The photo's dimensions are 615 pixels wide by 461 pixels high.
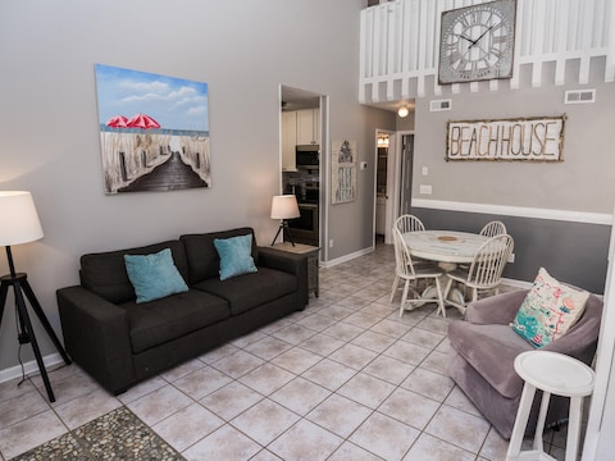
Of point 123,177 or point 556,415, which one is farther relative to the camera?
point 123,177

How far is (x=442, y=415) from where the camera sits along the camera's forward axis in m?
2.35

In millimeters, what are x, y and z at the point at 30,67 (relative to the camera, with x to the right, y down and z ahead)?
(-1943, -1150, 2829)

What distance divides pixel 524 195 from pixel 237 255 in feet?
11.6

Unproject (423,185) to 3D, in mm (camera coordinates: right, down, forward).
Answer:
(1668, -651, 5403)

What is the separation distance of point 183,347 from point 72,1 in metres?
2.70

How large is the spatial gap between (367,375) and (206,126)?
2.80 m

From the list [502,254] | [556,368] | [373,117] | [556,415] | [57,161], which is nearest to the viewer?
[556,368]

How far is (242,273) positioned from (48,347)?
161 cm

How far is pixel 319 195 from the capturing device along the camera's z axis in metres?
5.64

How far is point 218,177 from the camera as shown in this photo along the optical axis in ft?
13.6

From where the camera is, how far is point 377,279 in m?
5.15

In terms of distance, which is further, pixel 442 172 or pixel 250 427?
pixel 442 172

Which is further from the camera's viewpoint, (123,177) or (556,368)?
(123,177)

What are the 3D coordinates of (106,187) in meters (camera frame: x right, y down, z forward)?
(-1.65, -0.36, 3.29)

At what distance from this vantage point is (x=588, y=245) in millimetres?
4255

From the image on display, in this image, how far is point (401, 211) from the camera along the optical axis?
23.2ft

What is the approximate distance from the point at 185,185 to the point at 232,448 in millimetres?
2473

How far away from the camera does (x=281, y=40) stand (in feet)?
15.0

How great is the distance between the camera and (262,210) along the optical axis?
15.3 ft

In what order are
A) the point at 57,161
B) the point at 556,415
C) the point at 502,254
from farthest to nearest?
the point at 502,254
the point at 57,161
the point at 556,415

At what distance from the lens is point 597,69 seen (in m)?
4.01

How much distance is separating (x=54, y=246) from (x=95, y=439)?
153 cm
